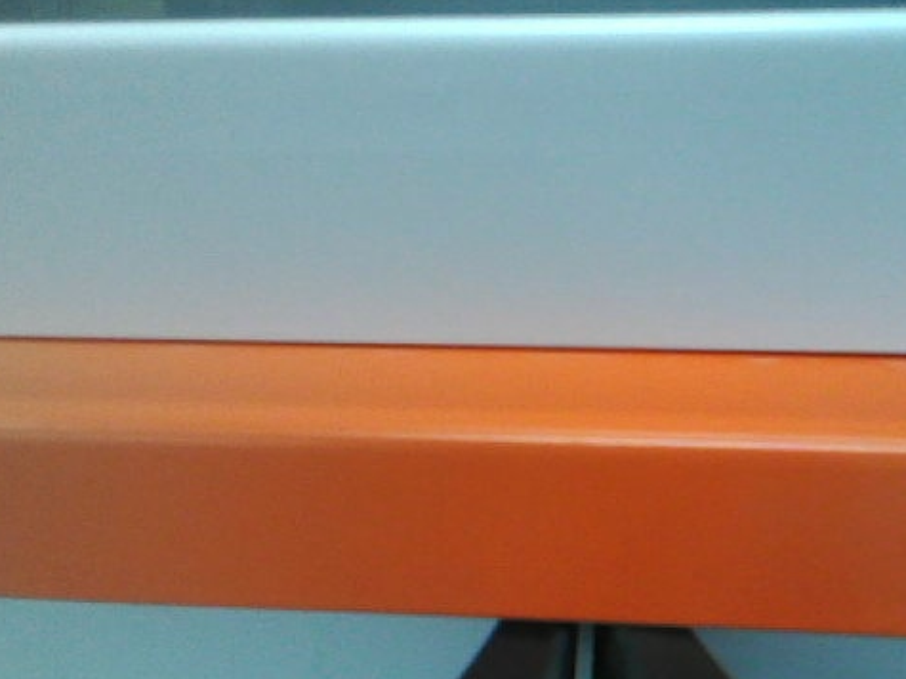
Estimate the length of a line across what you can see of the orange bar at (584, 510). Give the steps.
Physical size ≈ 2.7 cm
Edge pixels: (581, 619), (589, 364)
Size in the image = √((589 - 581)² + (619 - 364)²) = 255 px
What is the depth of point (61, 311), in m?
0.11
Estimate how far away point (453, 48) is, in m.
0.10
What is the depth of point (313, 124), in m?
0.10
